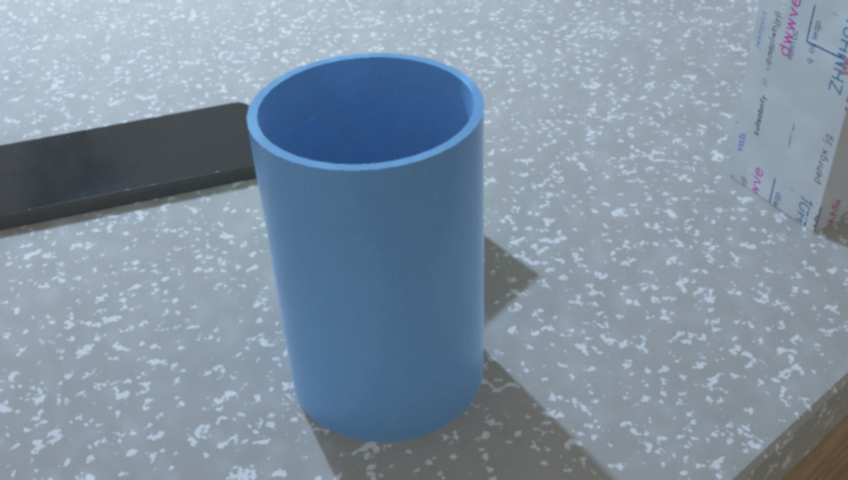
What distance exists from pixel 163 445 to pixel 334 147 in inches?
4.72

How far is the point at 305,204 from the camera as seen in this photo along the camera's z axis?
0.265 meters

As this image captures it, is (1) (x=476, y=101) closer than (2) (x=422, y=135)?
Yes

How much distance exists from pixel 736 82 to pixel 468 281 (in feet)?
0.946

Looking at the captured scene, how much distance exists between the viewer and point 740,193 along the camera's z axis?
43.1 cm

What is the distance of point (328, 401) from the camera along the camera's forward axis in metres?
0.316

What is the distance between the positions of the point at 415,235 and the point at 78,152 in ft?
0.866

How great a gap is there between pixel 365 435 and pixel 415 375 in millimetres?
33

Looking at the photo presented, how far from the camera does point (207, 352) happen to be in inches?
14.15

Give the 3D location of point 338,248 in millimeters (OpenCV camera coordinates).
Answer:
(-25, 2, 270)

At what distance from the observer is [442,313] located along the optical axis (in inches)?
11.57

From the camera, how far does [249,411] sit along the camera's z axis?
33.4 cm

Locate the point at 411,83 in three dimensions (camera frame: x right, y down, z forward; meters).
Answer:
(-0.004, -0.052, 0.310)

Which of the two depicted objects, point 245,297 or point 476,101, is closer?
point 476,101

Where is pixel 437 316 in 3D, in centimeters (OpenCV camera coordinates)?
(0.4, 2.4, 29.3)

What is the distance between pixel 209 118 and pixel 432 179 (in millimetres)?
259

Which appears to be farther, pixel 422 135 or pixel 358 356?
pixel 422 135

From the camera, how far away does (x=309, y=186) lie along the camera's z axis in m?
0.260

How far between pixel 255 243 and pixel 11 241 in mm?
113

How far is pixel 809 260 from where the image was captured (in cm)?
39.0

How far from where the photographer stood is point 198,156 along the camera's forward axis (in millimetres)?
459

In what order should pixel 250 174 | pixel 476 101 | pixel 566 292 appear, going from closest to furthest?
pixel 476 101 → pixel 566 292 → pixel 250 174

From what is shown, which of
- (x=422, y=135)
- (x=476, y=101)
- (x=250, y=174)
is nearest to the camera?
(x=476, y=101)
